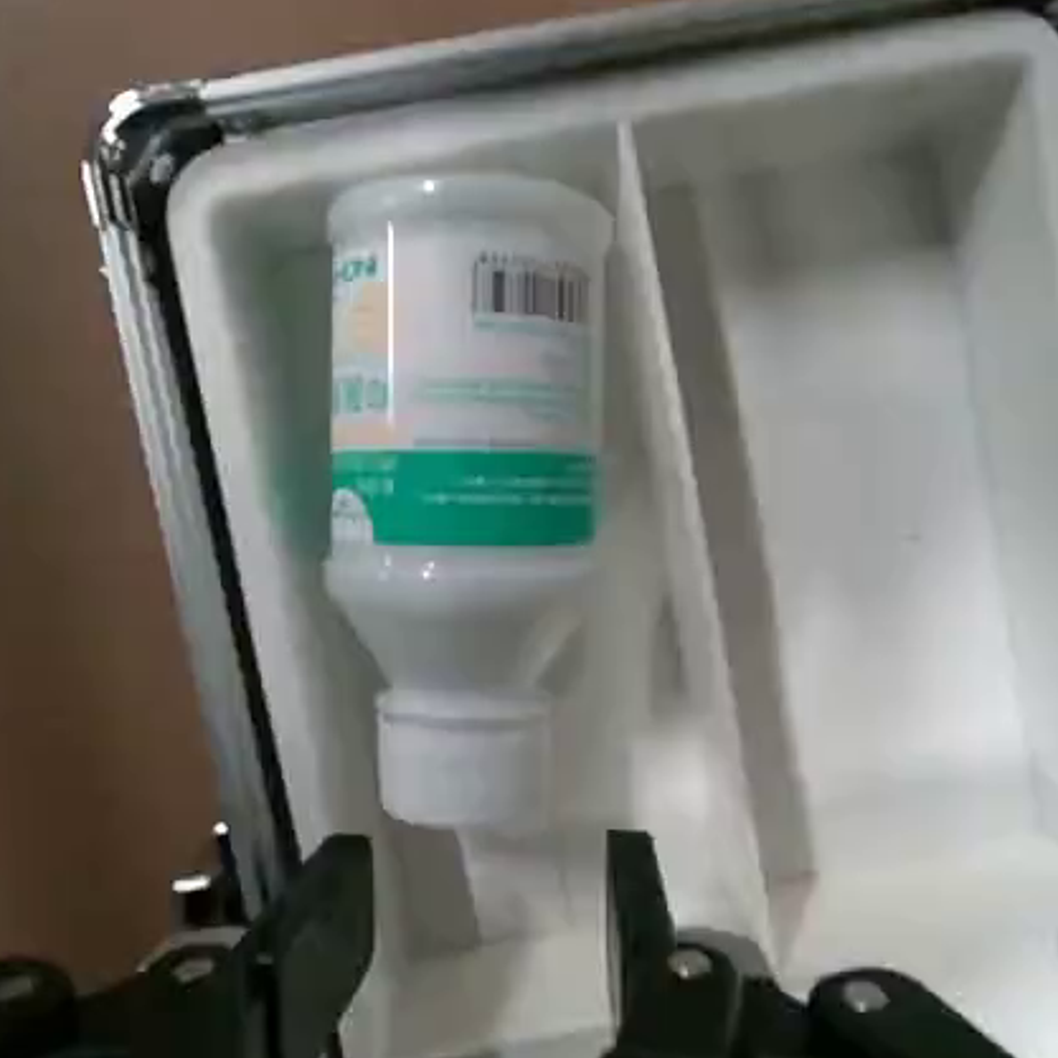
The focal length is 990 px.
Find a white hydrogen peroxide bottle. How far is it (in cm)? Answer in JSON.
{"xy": [465, 272], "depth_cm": 14.5}
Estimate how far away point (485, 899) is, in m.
0.19
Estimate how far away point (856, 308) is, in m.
0.19
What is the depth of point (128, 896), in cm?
27.0
